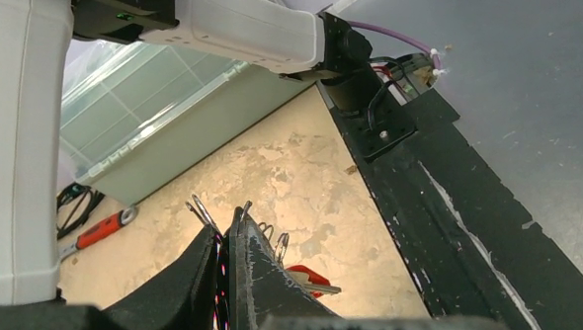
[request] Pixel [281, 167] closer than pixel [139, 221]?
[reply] yes
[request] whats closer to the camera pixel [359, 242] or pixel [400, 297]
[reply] pixel [400, 297]
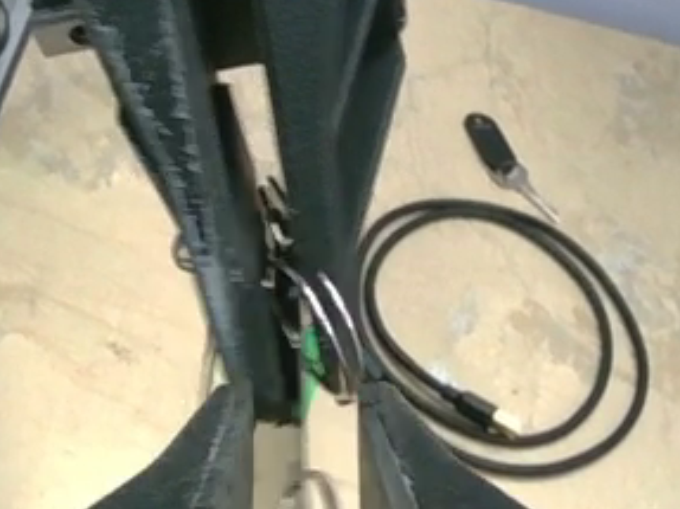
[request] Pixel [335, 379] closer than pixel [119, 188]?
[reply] yes
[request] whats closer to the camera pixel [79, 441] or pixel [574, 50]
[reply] pixel [79, 441]
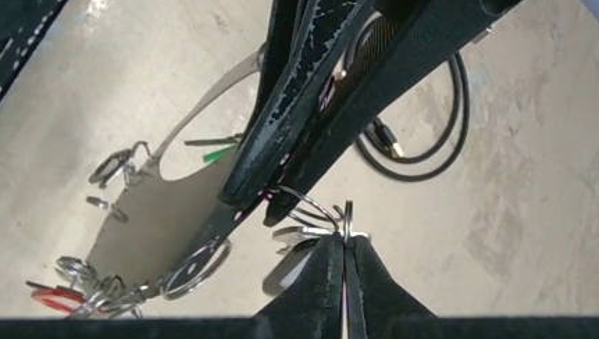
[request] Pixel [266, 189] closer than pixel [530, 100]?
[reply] yes
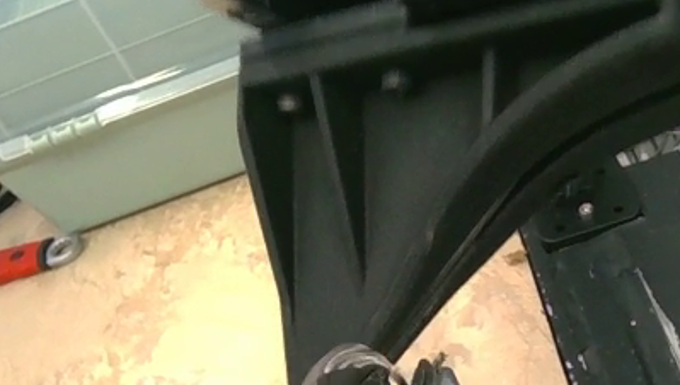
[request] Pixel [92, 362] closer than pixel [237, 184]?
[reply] yes
